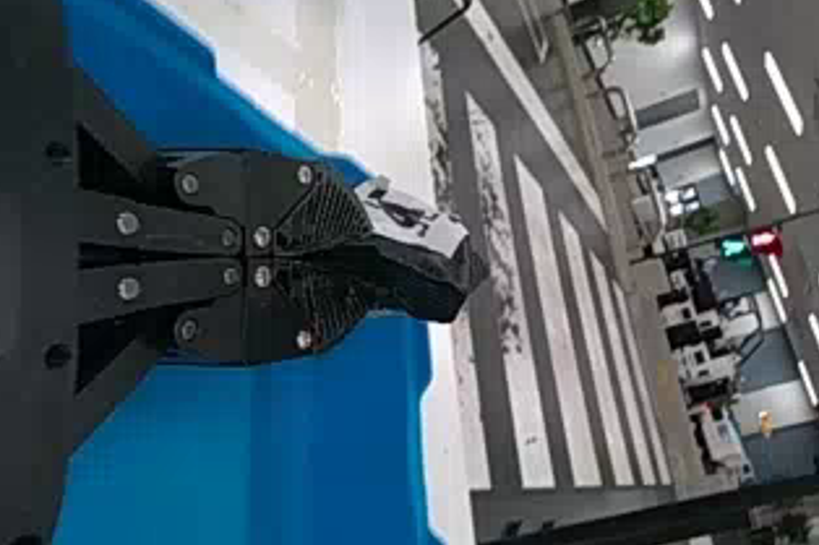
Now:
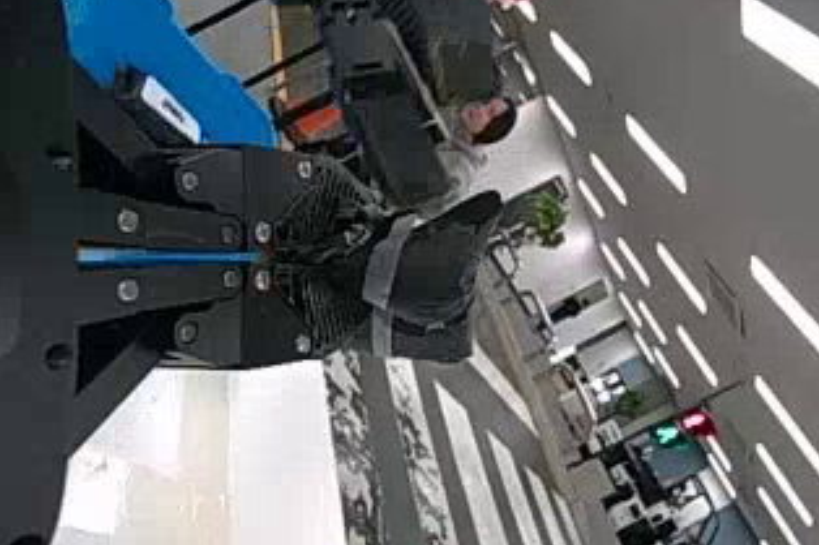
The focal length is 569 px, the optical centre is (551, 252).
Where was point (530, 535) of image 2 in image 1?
[587, 312]
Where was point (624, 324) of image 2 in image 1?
[711, 140]
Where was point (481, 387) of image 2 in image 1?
[560, 176]
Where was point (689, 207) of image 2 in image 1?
[813, 9]
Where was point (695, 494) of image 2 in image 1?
[746, 310]
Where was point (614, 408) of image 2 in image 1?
[684, 220]
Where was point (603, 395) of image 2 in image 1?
[676, 207]
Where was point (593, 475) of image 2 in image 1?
[653, 274]
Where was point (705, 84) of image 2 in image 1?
out of view
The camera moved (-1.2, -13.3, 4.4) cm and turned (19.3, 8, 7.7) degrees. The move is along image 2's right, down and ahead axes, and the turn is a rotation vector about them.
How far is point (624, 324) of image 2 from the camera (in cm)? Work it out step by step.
Same point in image 1: (711, 140)
Lens distortion: small
Corrected for the turn = (711, 140) rotated by (-19.3, -8, -7.7) degrees = (623, 319)
Parallax in y = 319 - 324 = -5 px, too small to triangulate
Depth by eye ~ 950.0 cm
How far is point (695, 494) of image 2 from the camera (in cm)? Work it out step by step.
Same point in image 1: (746, 310)
Lens distortion: small
Corrected for the turn = (746, 310) rotated by (-19.3, -8, -7.7) degrees = (693, 488)
Parallax in y = 488 - 494 = -6 px, too small to triangulate
Depth by eye ~ 964.2 cm
